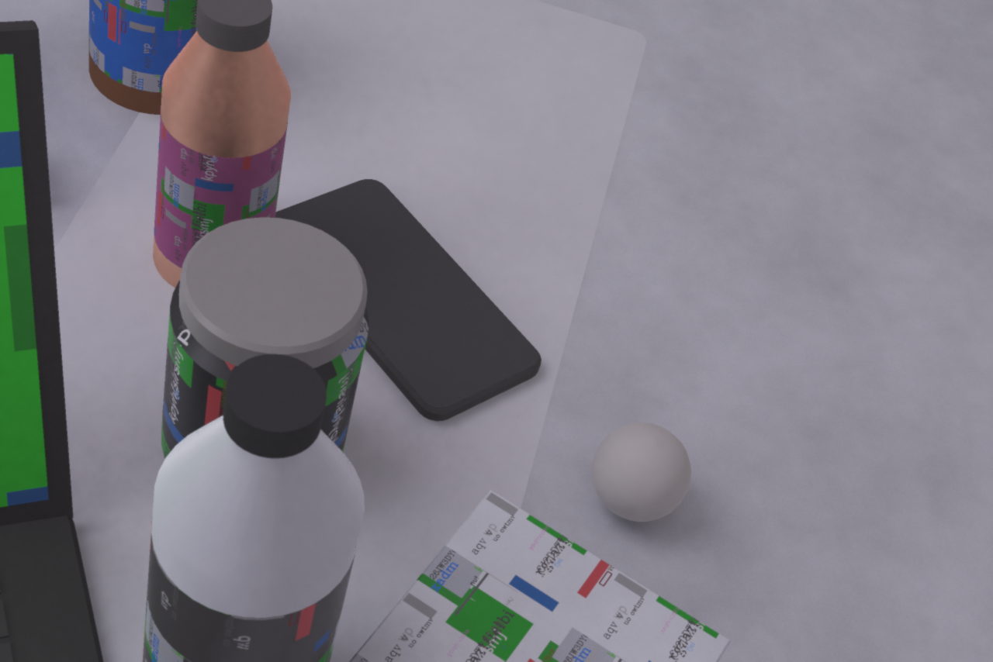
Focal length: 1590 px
[request] Check whether the distance from the camera to the bottle at (219,130) is below 90 centimetres. Answer yes or no.
[reply] Yes
[request] Check whether the distance from the camera to the point at (335,382) is below 79 centimetres. Answer yes or no.
[reply] Yes
[request] Check whether the distance from the camera to the phone at (421,305) is below 200 centimetres. Answer yes or no.
[reply] Yes
[request] Check whether the distance from the camera to the point at (224,235) is below 28 centimetres. Answer yes or no.
[reply] No
